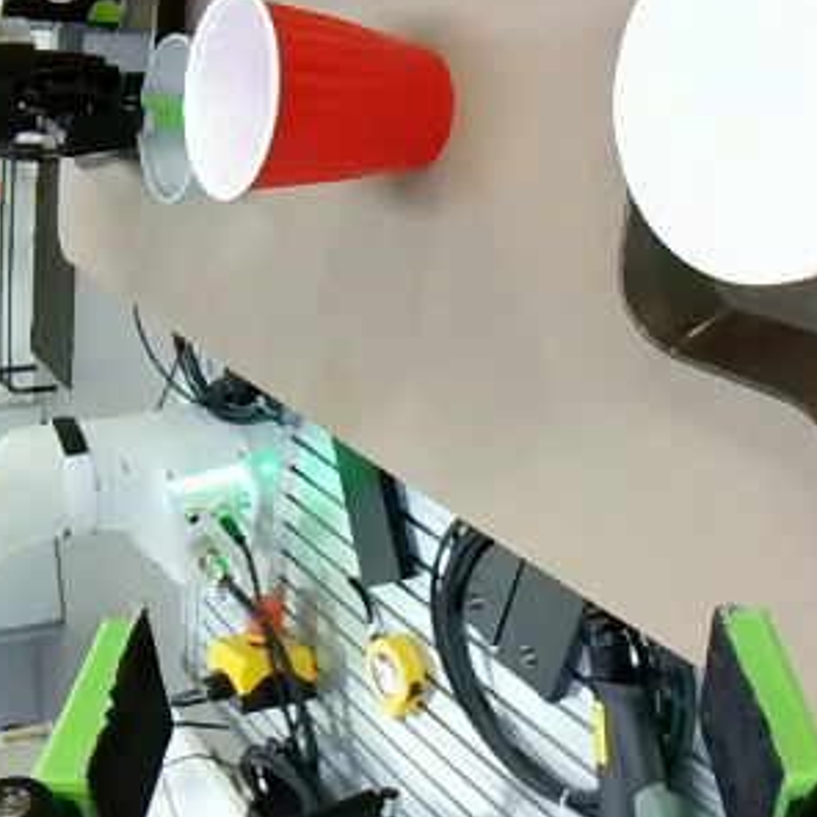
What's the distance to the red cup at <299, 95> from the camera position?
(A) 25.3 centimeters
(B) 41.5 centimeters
(B)
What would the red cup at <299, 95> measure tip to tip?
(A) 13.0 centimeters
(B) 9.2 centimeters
(A)
